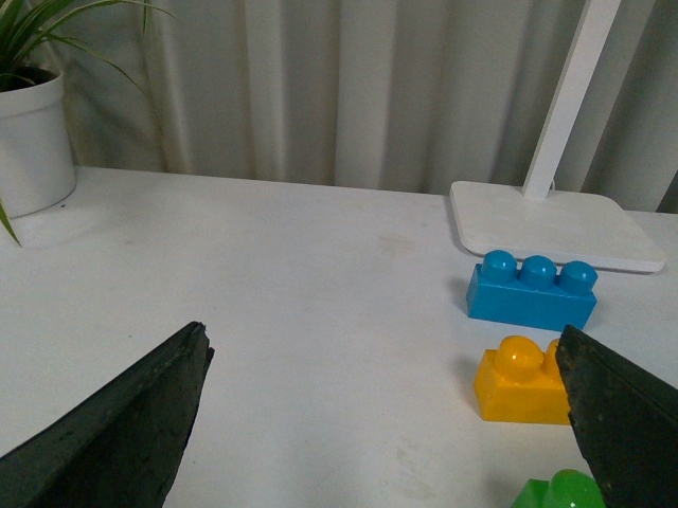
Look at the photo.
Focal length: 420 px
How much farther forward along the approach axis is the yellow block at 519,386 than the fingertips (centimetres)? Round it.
11

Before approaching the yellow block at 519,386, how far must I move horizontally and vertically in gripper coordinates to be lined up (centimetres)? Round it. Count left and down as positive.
(-10, 13)

